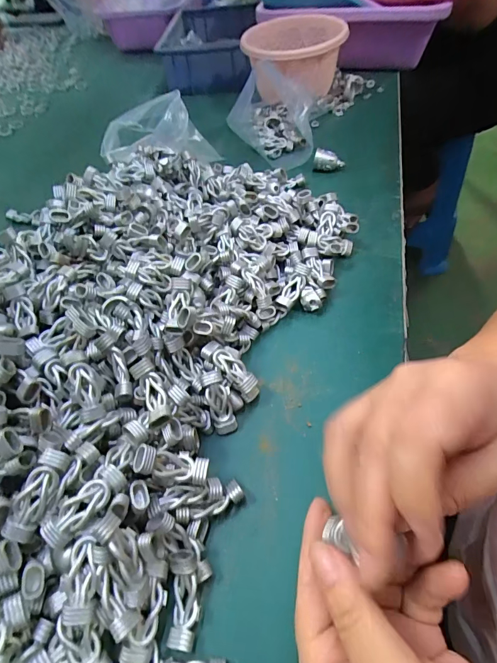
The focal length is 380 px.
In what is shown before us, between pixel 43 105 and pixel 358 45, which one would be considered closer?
pixel 358 45

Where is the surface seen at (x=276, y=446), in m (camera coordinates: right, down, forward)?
(0.019, 0.080, 0.261)

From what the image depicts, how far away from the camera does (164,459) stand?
228 mm

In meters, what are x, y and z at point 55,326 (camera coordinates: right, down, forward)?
(-0.139, -0.003, 0.271)

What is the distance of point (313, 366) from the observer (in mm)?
304

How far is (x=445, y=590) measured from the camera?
16.6 cm

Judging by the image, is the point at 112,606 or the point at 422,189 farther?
the point at 422,189

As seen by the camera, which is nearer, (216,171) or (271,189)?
(271,189)

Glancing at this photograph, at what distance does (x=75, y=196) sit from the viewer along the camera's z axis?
328 mm

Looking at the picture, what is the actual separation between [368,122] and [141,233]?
40.7 centimetres

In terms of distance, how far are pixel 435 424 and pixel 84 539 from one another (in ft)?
0.589

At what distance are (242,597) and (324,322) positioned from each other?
0.688 ft

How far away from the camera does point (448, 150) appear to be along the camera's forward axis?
0.973 metres

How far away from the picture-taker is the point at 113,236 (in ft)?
0.990

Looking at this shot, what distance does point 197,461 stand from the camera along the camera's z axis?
9.15 inches

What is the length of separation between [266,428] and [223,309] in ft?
0.310

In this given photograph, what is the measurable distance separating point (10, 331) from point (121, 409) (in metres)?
0.095

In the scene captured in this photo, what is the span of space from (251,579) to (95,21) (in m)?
1.224

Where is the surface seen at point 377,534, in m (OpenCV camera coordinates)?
(0.052, 0.082, 0.152)

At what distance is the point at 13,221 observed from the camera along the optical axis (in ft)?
1.537

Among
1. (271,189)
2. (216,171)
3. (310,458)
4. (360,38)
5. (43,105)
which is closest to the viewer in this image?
(310,458)

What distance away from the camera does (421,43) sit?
0.565m

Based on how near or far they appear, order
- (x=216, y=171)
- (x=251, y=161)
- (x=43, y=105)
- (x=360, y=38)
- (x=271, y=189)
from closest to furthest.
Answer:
(x=271, y=189) → (x=216, y=171) → (x=251, y=161) → (x=360, y=38) → (x=43, y=105)
